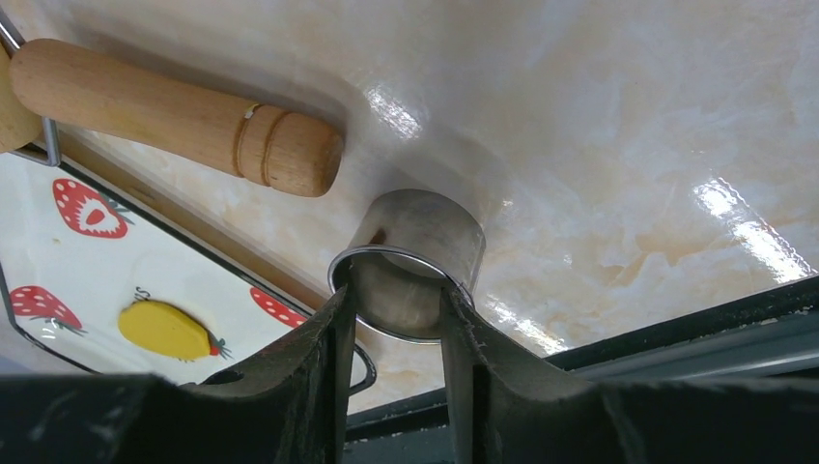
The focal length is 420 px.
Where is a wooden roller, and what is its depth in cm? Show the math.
Location: (271, 145)
Edges: (164, 149), (184, 83)
Apparent span = √((184 − 164)² + (149 − 83)²) = 69 px
Physical span ≈ 2.5 cm
Distance from the camera = focal length × physical span ÷ apparent span = 420 × 2.5 ÷ 69 = 15.2 cm
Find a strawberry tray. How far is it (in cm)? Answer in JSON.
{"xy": [92, 256], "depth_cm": 30.7}
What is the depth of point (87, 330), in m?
0.449
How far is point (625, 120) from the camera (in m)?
0.126
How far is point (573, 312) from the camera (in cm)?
19.4
